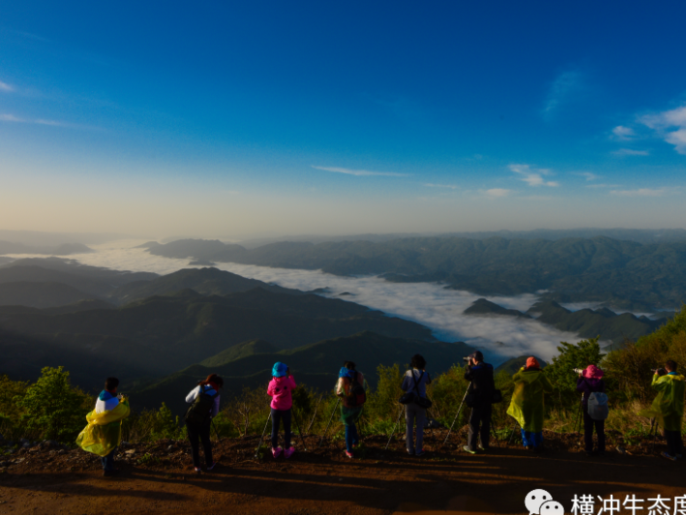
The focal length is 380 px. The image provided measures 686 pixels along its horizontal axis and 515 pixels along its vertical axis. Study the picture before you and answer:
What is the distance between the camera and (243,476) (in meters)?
7.72

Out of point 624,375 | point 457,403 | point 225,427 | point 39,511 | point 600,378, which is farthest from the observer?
point 457,403

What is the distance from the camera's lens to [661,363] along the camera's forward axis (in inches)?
932

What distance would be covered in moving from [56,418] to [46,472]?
7.67 metres

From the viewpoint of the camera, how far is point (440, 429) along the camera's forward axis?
10755 millimetres

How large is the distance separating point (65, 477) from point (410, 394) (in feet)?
23.5

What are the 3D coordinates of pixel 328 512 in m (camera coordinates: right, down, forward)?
(-0.26, 4.38, 6.61)

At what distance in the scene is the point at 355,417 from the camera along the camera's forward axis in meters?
8.16

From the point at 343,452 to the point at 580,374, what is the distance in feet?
18.2

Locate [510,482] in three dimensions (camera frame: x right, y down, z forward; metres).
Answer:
(3.19, 4.32, 7.45)

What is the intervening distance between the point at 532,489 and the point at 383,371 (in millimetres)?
38982

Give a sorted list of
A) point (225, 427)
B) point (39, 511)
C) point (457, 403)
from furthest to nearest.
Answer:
point (457, 403)
point (225, 427)
point (39, 511)

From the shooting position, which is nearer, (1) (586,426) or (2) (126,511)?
(2) (126,511)

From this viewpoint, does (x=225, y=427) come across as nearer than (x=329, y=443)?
No

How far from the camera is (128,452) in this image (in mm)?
8581

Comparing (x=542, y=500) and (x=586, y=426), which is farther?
(x=586, y=426)

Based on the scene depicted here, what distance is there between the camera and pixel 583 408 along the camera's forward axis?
8.50m

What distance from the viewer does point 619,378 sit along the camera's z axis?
74.8ft

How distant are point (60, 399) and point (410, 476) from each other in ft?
44.6

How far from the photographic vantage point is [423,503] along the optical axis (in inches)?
269

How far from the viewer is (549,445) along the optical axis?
907 centimetres

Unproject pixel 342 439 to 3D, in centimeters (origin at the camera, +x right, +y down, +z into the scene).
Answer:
(-4, 446, 937)

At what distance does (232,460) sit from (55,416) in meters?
9.87
